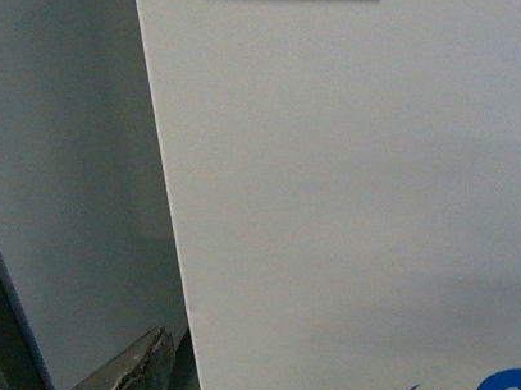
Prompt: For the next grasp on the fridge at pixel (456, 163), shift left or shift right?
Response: right

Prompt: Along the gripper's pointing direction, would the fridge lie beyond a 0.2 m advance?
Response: no

